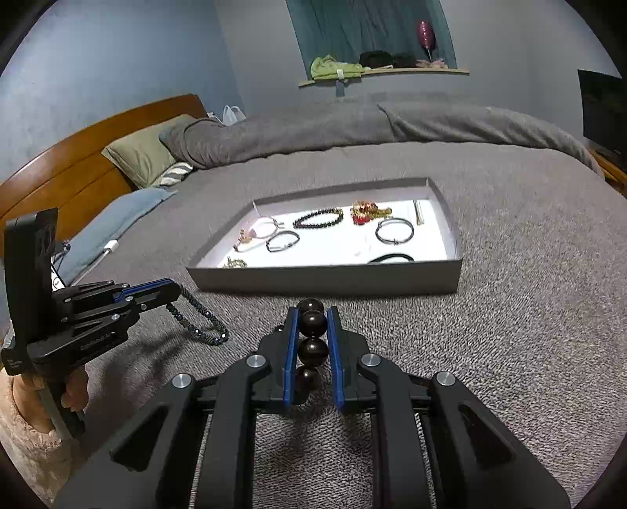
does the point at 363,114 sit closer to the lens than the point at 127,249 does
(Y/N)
N

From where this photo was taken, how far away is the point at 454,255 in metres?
0.189

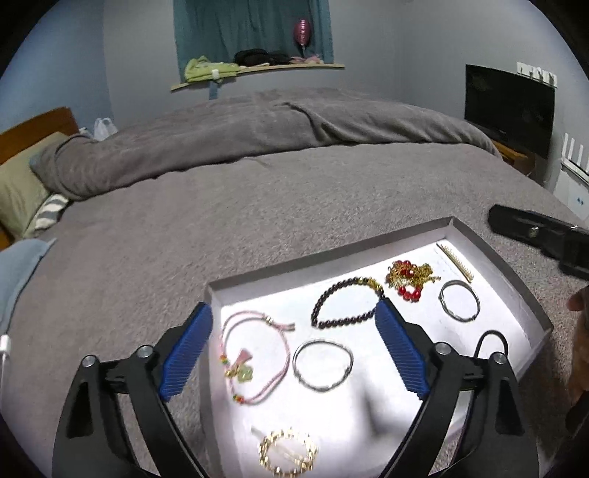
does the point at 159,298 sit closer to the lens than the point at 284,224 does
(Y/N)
Y

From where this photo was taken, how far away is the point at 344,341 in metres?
0.175

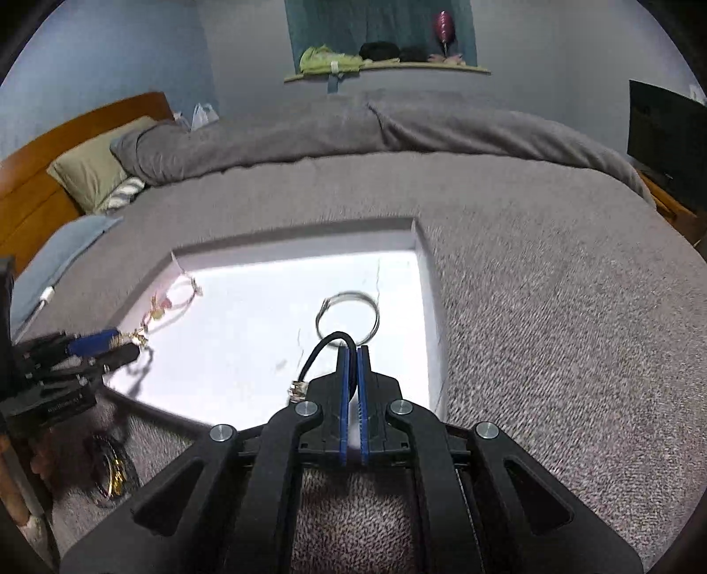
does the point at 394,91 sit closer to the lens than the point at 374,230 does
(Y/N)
N

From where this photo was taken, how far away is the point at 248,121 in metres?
0.851

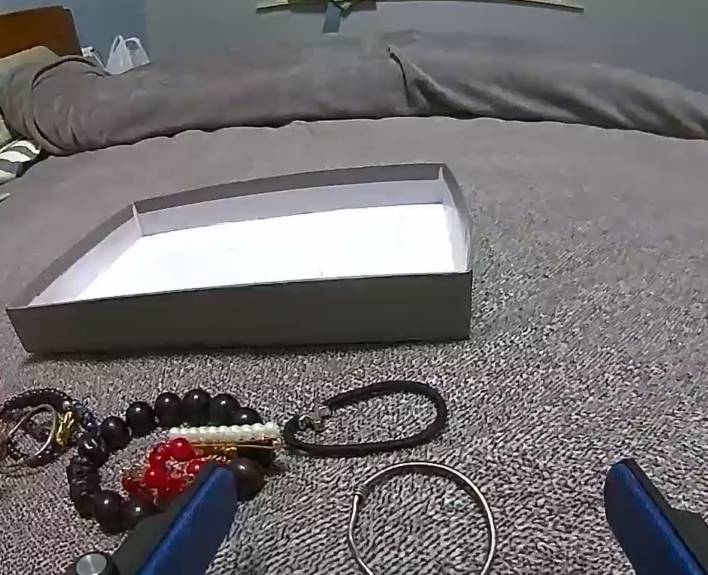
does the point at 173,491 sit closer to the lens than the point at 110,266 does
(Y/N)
Y

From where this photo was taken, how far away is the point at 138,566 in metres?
0.065

